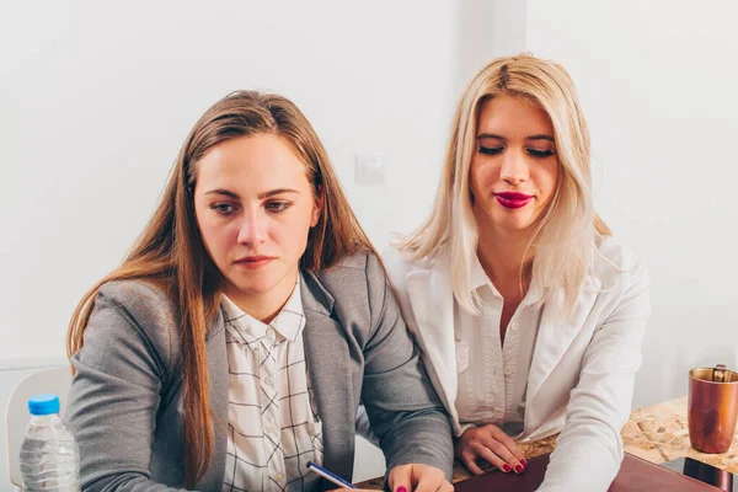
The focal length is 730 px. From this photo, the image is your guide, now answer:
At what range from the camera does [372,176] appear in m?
2.37

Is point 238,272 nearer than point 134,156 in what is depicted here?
Yes

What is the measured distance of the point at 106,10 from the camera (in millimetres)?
1930

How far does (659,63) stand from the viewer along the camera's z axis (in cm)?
207

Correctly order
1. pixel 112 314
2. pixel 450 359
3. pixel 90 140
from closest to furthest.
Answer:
pixel 112 314, pixel 450 359, pixel 90 140

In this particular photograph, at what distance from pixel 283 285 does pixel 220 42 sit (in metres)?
1.21

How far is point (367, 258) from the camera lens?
1.20 metres

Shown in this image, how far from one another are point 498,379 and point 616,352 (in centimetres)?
20

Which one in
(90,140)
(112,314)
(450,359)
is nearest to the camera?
(112,314)

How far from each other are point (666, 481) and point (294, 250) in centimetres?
63

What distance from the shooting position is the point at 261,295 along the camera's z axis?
1.08m

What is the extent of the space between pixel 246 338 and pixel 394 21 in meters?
1.56

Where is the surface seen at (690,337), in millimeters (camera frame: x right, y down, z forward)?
(947, 270, 2139)

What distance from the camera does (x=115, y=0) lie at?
1938 millimetres

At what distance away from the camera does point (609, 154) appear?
2.14 meters

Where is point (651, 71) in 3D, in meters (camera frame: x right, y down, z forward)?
(0.81, -0.50, 2.09)

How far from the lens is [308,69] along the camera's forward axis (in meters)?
2.22

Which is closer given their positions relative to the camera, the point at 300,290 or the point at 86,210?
the point at 300,290

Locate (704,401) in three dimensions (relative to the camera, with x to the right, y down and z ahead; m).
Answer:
(0.56, 0.26, 1.22)

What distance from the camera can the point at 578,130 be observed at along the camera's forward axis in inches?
46.1

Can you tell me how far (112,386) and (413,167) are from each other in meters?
1.67

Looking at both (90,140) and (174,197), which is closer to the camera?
(174,197)

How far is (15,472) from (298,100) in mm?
1332
